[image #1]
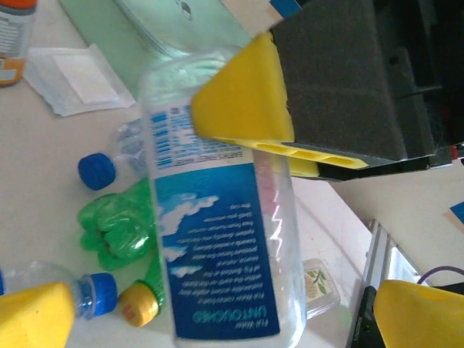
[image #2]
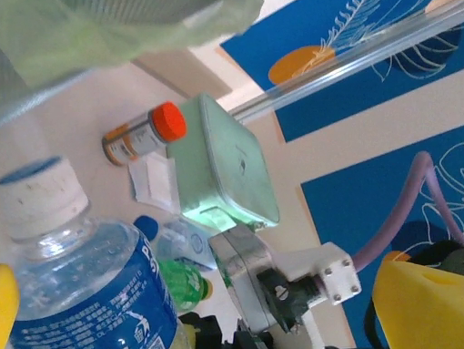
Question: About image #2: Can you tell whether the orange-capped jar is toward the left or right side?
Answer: left

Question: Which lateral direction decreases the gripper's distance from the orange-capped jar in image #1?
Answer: left

